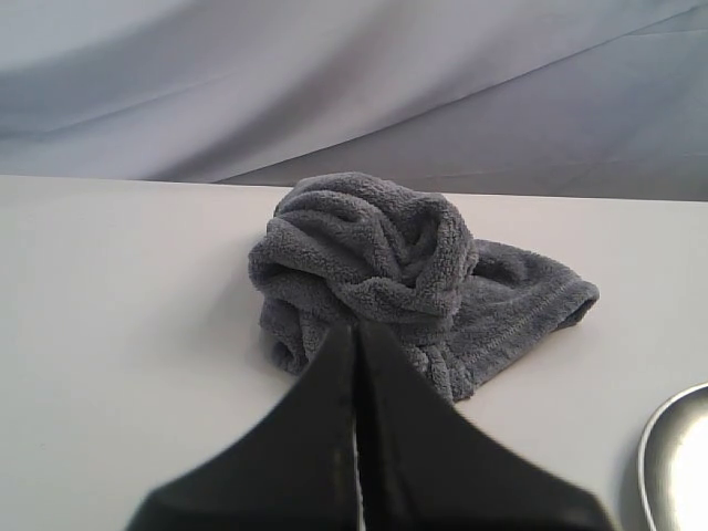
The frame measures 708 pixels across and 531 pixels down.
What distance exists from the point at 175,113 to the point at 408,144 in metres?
0.466

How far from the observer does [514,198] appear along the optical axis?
68.9cm

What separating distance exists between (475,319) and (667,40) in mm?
847

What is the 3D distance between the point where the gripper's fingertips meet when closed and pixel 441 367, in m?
0.296

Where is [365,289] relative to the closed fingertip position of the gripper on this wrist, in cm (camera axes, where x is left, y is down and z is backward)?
(-0.8, 0.4, -27.6)

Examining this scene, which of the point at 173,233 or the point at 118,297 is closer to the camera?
the point at 118,297

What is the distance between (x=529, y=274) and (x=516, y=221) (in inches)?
7.06

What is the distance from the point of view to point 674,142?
3.521 ft

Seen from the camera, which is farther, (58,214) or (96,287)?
(58,214)

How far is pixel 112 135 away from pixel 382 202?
2.761 ft

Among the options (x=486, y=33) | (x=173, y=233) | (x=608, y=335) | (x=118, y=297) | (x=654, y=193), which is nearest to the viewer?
(x=608, y=335)

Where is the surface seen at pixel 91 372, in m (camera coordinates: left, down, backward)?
(0.198, 0.100, -0.417)

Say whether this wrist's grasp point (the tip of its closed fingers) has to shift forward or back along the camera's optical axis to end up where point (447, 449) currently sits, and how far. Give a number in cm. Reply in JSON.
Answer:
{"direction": "back", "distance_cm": 5.2}

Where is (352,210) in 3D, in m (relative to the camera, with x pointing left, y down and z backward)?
(0.000, -0.024, -0.428)

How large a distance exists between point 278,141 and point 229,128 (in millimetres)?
98

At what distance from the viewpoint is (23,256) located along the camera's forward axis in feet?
1.834

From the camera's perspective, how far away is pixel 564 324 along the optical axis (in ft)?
1.508

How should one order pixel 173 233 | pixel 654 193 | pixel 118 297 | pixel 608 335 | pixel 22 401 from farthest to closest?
pixel 654 193, pixel 173 233, pixel 118 297, pixel 608 335, pixel 22 401

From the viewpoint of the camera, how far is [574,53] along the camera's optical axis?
1.014m

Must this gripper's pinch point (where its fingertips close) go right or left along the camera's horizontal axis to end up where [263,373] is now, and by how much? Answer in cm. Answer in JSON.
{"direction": "left", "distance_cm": 6.9}

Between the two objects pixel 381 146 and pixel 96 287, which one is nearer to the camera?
pixel 96 287

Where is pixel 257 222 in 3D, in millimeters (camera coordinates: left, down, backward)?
(110, -21, -628)

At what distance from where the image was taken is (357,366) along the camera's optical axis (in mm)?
101

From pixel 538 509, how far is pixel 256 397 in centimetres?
36.6

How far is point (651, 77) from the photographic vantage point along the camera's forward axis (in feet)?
3.379

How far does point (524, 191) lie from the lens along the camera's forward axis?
44.58 inches

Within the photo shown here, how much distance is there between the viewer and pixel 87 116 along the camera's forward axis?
1.086 m
